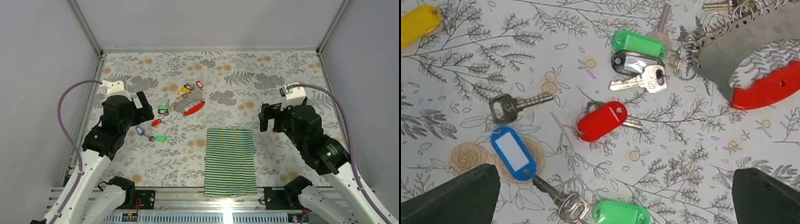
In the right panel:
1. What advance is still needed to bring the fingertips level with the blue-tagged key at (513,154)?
In the gripper's forward direction, the gap from the tips to the blue-tagged key at (513,154) measures 4.2 in.
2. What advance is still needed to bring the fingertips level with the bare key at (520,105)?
In the gripper's forward direction, the gap from the tips to the bare key at (520,105) measures 5.7 in.
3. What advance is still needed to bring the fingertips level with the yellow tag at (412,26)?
In the gripper's forward direction, the gap from the tips to the yellow tag at (412,26) measures 7.3 in.
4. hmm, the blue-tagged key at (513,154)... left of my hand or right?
To bring the tool in line with the blue-tagged key at (513,154), nudge it left.
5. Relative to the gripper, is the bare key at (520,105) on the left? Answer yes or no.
Yes.
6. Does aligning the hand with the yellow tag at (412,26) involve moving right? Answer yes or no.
No.
